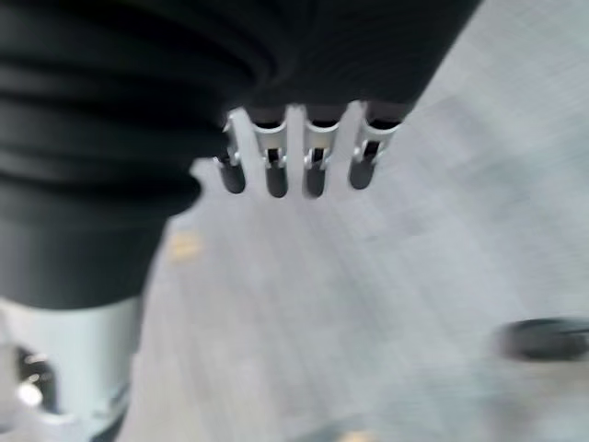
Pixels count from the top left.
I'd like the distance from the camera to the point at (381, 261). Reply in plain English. It's roughly 60.8 cm from the lens.
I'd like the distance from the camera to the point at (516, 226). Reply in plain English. It's roughly 48.1 cm from the lens.
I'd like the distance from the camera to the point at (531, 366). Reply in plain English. It's roughly 45.9 cm from the lens.
